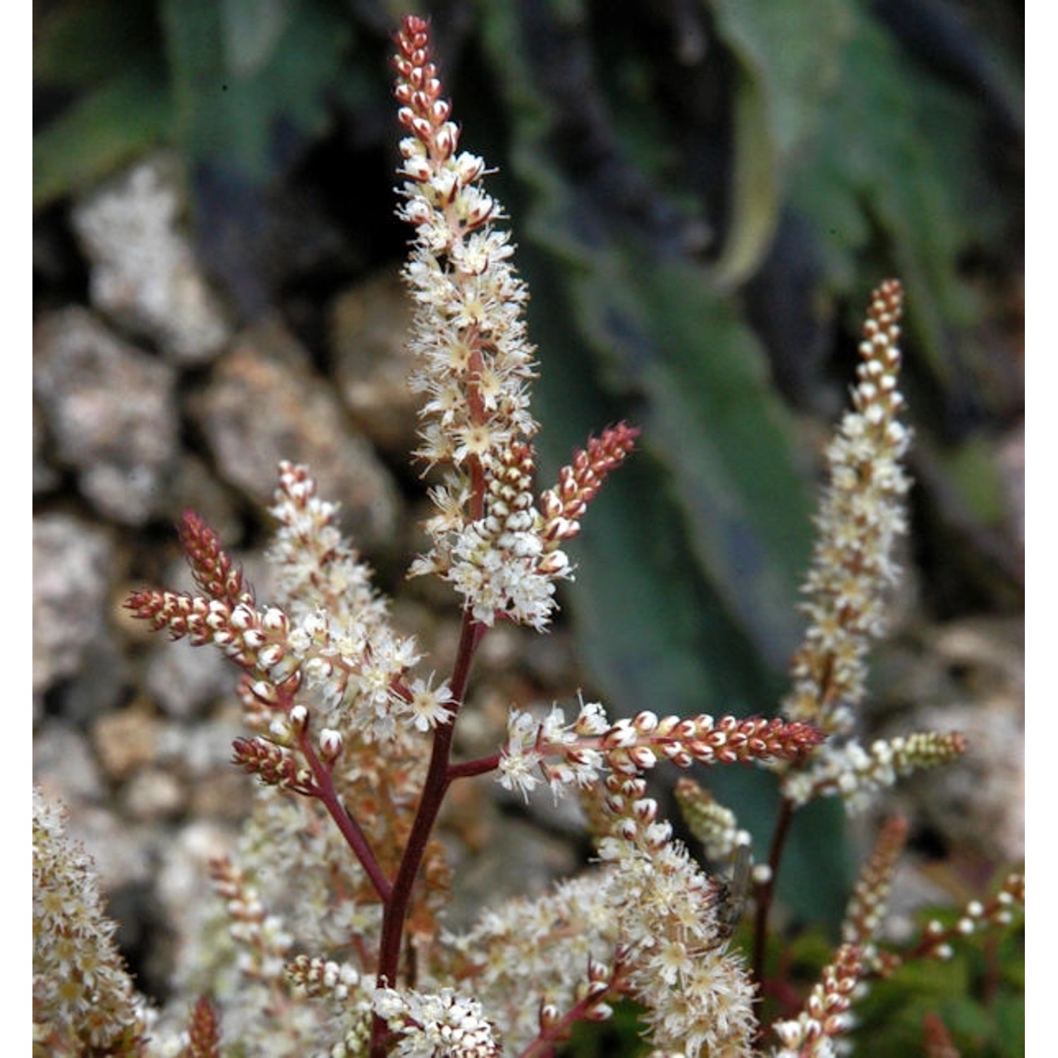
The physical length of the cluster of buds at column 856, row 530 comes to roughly 60 mm.
